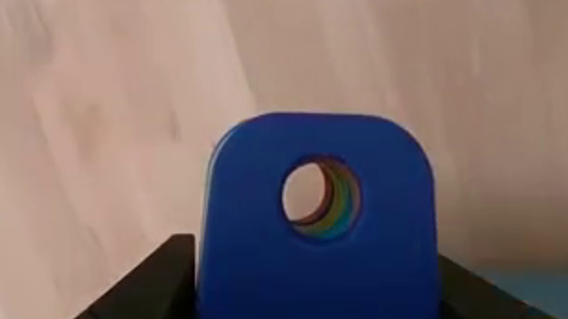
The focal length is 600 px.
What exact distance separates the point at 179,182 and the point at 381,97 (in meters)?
0.127

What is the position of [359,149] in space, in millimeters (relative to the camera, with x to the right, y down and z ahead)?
(10, -1, 87)

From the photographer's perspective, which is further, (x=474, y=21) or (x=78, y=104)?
(x=78, y=104)

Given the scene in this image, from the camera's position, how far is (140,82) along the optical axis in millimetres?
340

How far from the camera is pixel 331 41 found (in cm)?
30.6

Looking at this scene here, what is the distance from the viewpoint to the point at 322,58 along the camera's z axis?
310 mm

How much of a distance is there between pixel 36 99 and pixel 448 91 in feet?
0.791

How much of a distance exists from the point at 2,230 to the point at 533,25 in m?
0.345

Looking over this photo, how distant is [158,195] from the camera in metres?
0.358

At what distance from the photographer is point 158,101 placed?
340 mm

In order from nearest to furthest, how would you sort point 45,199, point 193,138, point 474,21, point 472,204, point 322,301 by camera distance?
point 322,301, point 474,21, point 472,204, point 193,138, point 45,199

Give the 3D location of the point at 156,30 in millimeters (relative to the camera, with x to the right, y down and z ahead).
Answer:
(-71, -71, 328)

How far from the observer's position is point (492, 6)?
0.283 metres

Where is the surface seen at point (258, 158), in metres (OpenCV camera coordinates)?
(-0.004, 0.000, 0.086)

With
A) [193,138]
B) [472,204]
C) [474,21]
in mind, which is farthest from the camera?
[193,138]

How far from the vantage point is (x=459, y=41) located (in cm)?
29.1

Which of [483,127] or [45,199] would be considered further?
[45,199]

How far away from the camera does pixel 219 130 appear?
0.335 meters

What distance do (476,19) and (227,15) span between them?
0.123 meters

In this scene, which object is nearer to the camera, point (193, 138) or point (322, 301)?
point (322, 301)

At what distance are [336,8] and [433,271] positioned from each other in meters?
0.235

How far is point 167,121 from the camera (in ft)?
1.121

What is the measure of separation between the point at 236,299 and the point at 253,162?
19 millimetres
